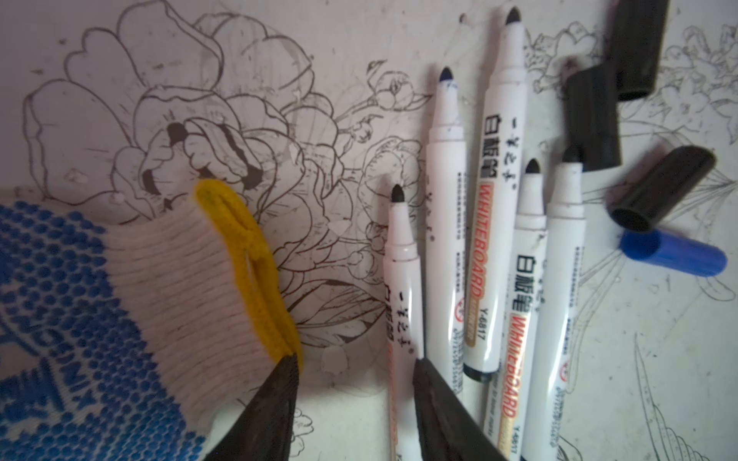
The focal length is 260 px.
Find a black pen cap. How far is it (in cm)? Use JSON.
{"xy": [659, 191], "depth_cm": 9.8}
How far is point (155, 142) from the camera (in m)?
0.090
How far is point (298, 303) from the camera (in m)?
0.102
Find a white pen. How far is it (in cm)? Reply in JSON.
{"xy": [403, 285], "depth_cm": 9.2}
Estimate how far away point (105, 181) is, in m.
0.090
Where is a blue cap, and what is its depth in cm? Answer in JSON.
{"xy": [659, 248], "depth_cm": 9.9}
